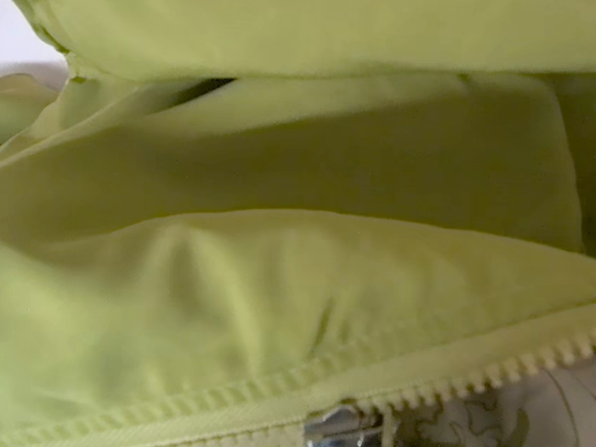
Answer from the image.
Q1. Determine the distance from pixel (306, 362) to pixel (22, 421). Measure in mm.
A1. 62 mm.

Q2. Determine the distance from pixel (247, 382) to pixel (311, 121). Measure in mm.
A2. 84 mm.

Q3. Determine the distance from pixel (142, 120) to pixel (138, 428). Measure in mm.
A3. 97 mm.

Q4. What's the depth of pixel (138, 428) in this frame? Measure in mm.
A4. 110 mm.

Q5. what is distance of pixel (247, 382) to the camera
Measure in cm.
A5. 10.5 cm.

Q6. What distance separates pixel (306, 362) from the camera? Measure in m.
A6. 0.100 m.

